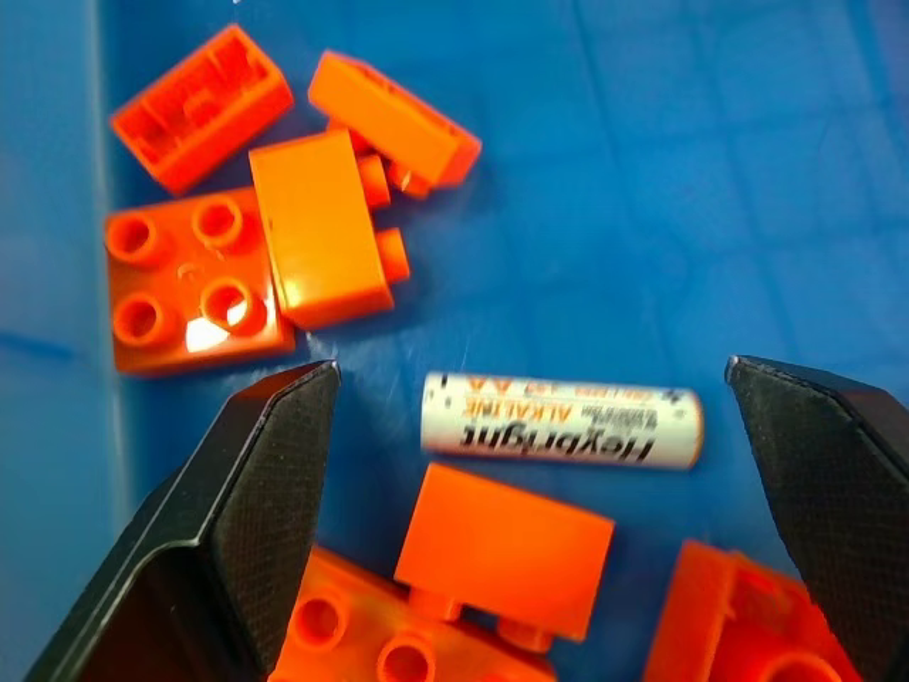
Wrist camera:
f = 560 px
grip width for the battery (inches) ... 0.6
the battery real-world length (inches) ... 2.1
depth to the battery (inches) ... 4.1
